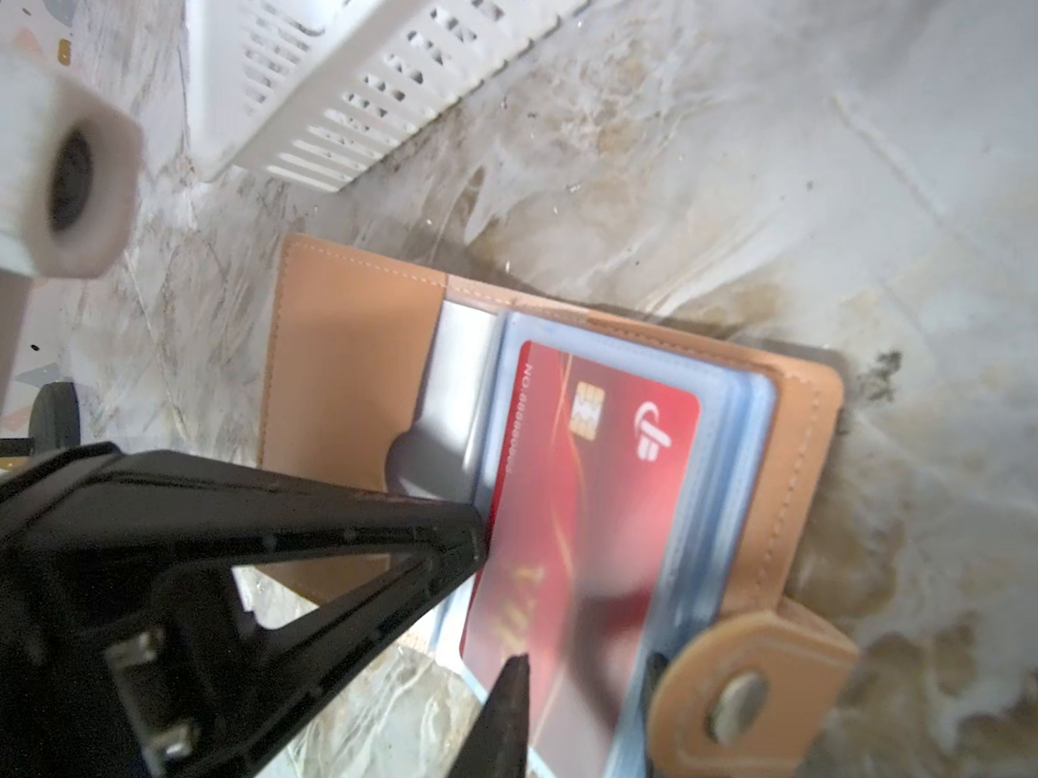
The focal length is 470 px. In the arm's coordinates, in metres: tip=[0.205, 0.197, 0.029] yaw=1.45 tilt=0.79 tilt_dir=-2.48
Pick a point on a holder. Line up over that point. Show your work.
Holder: at (344, 344)
Going straight down, the gripper lands at: (599, 676)
Error right in the image ≈ -0.085 m
Error up in the image ≈ 0.073 m
Image right, in the arm's axes = (cos(yaw), sin(yaw)) = (cos(1.45), sin(1.45)) = (0.121, 0.993)
Image up, in the arm's axes = (-sin(yaw), cos(yaw)) = (-0.993, 0.121)
Move = error right × image right + error up × image up = -0.085 × (0.121, 0.993) + 0.073 × (-0.993, 0.121) = (-0.083, -0.076) m
Target = tip + move = (0.205, 0.197) + (-0.083, -0.076) = (0.122, 0.121) m
Distance to move = √((-0.083)² + (-0.076)²) = 0.113 m
Lined up already (within 0.02 m)? 0.113 ≥ 0.02, so no
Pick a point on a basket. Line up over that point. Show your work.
Basket: at (373, 74)
Going straight down, the gripper lands at: (599, 676)
Error right in the image ≈ -0.059 m
Error up in the image ≈ 0.136 m
Image right, in the arm's axes = (cos(yaw), sin(yaw)) = (cos(1.45), sin(1.45)) = (0.121, 0.993)
Image up, in the arm's axes = (-sin(yaw), cos(yaw)) = (-0.993, 0.121)
Move = error right × image right + error up × image up = -0.059 × (0.121, 0.993) + 0.136 × (-0.993, 0.121) = (-0.142, -0.042) m
Target = tip + move = (0.205, 0.197) + (-0.142, -0.042) = (0.063, 0.155) m
Distance to move = √((-0.142)² + (-0.042)²) = 0.148 m
Lined up already (within 0.02 m)? 0.148 ≥ 0.02, so no
